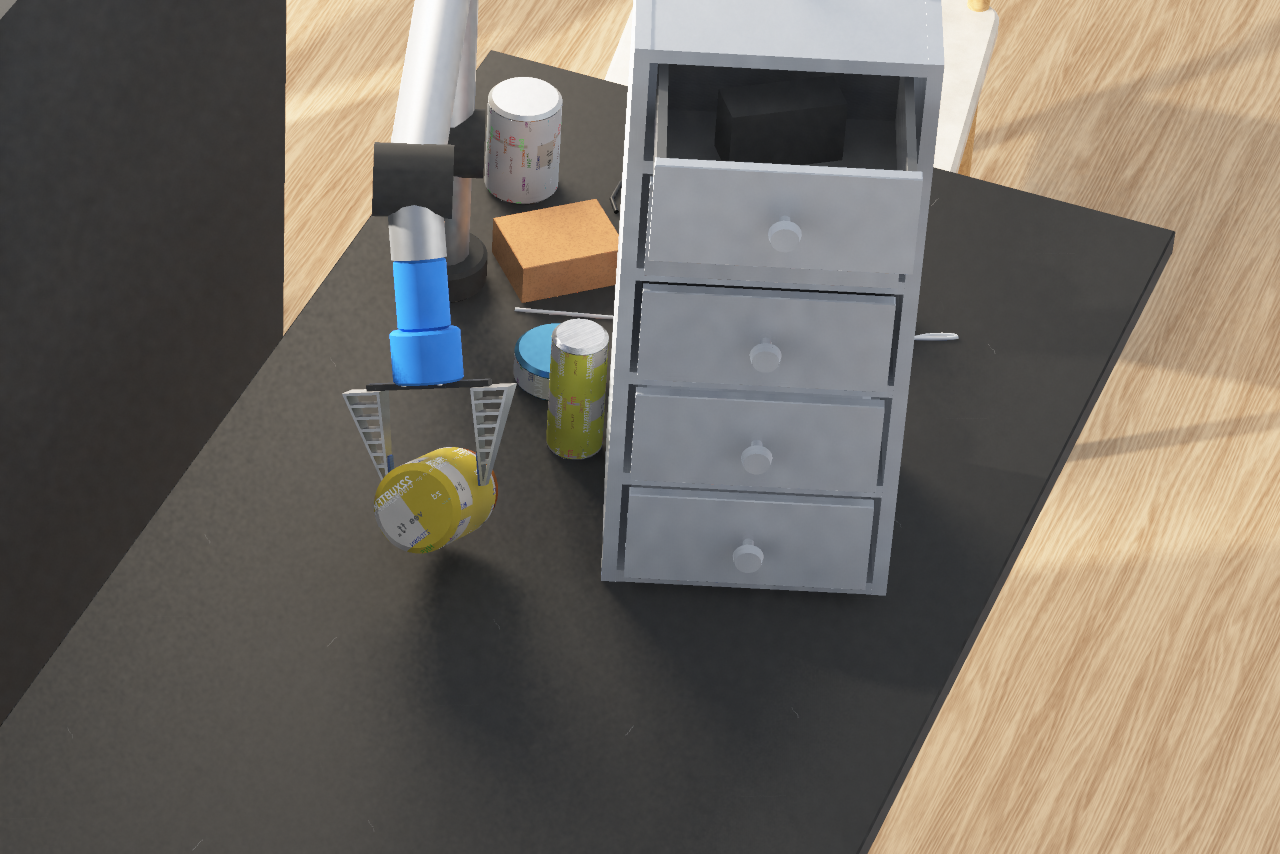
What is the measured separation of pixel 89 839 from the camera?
431.5 centimetres

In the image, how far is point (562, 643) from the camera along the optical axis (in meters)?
4.542

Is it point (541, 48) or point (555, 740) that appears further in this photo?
point (541, 48)

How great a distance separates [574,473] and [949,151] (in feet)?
4.499

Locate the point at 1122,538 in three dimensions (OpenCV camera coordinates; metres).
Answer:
(0.589, 0.136, 6.158)

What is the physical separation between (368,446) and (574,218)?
486 millimetres

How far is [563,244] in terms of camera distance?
4.931 m

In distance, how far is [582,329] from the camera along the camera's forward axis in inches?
184.28

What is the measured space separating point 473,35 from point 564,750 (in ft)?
2.491

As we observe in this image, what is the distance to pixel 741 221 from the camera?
13.689 ft

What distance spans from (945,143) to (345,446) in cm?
144.7

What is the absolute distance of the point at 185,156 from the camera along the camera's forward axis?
5.169 m

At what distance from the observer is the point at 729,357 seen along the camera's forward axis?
4.430 meters

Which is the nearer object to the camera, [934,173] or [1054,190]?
[934,173]

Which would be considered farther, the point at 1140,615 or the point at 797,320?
the point at 1140,615

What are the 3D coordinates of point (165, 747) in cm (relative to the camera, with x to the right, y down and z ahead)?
(-41.4, 28.0, 440.9)

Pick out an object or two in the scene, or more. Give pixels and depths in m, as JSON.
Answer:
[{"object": "can", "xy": [577, 389], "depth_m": 4.684}]

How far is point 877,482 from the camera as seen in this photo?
4539 millimetres
